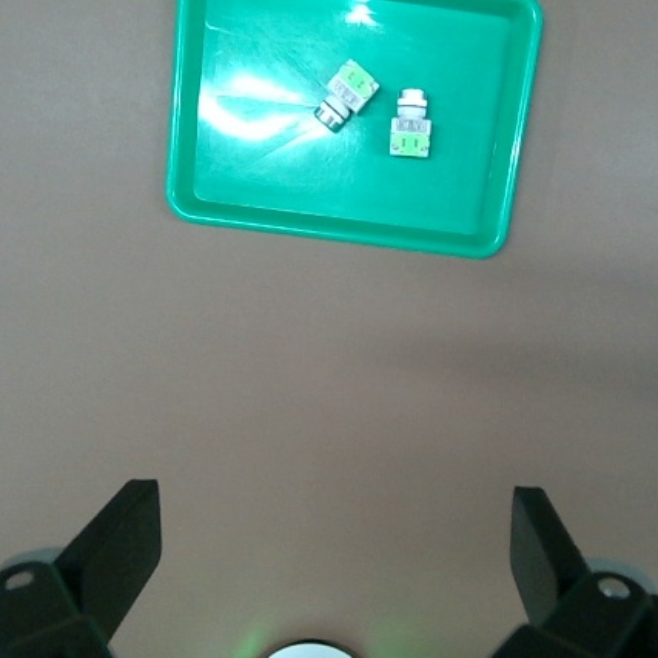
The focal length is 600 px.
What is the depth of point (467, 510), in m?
0.680
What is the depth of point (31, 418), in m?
0.650
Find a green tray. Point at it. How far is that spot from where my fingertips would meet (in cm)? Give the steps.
Where the fingertips would meet: at (337, 520), depth ≈ 16.4 cm
Green tray: at (268, 22), depth ≈ 57.2 cm
Forward = object depth − fingertip depth = 57.2 − 16.4 = 40.8 cm
Right of the fingertips ≈ -9.2 cm
Down from the fingertips ≈ -32.5 cm
Total distance = √(forward² + right² + down²) = √(40.8² + (-9.2)² + (-32.5)²) = 53.0 cm
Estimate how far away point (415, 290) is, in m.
0.628
